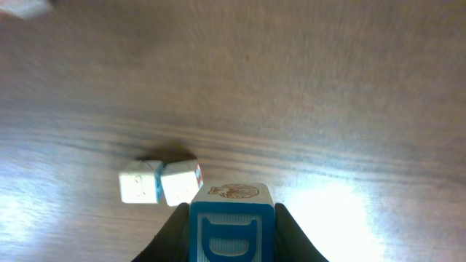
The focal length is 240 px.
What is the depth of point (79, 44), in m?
0.205
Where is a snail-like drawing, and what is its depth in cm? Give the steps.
Pixel: (234, 190)
Endpoints: (210, 191), (258, 191)
Span in the image = 258 - 210 = 48 px
Real span: about 1.9 cm
Distance from the camera = focal length * real span / span in the image = 240 * 1.9 / 48 = 9.5 cm
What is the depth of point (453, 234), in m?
0.257
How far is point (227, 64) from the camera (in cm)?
21.2
